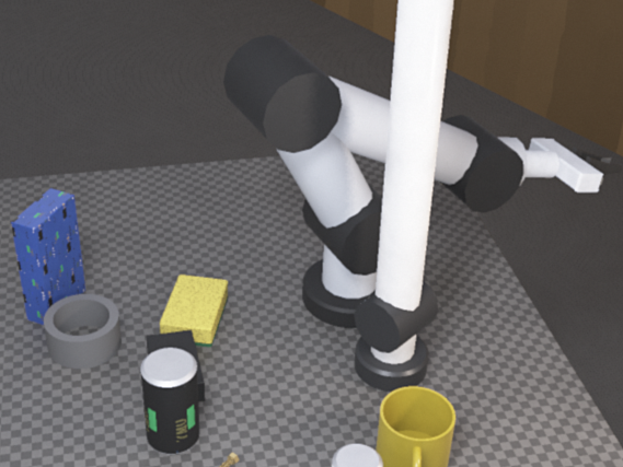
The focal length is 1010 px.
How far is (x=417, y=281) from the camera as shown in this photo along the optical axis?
4.137ft

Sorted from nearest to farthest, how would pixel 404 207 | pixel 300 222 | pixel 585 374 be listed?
pixel 404 207, pixel 300 222, pixel 585 374

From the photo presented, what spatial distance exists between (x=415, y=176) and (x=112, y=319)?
472mm

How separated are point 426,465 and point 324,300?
0.322 metres

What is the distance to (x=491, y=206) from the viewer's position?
4.911ft

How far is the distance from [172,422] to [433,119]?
467 mm

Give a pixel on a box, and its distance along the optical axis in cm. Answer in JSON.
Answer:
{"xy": [48, 253], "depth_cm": 136.0}

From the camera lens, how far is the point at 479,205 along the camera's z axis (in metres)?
1.483

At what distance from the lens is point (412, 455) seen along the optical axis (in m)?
1.178

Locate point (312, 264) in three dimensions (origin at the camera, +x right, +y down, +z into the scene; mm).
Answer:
(2, 47, 1556)

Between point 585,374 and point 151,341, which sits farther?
point 585,374

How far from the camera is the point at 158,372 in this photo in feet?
3.850

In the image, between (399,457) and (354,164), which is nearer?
(399,457)

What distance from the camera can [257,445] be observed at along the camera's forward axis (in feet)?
4.099

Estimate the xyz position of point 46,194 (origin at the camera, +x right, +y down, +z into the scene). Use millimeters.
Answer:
(-365, -54, 1383)

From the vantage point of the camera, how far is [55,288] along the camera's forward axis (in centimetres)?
139.9

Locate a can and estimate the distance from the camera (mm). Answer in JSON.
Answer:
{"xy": [171, 400], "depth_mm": 1174}

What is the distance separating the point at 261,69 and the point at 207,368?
16.54 inches

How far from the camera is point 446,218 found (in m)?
1.672

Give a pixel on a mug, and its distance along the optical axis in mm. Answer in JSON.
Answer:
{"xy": [415, 422], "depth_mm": 1266}
